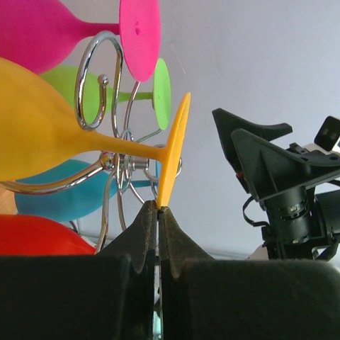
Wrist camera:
Give the depth of pixel <67, 37> relative to the camera. (Unit: cm) Tell me briefly.
=> Somewhere near 21.4 cm.
Let me know the depth of pixel <207, 168>. (Unit: cm) Answer in a sentence.
=> It's about 74.4 cm away.
Please report the distance between the lens and pixel <228, 99>. (Unit: cm) Tell me briefly.
=> Roughly 65.2 cm.
Need depth of pixel <24, 42> from the camera. (Unit: cm) Answer in a sentence.
=> That's 20.4 cm.
Which is closer to the camera if you compare pixel <170, 232> and the curled hook at pixel <103, 80>? Answer in a sentence.
=> Pixel <170, 232> is nearer the lens.
Compared with pixel <279, 165>, is pixel <28, 118> closer to the camera? Reply YES or NO.
=> YES
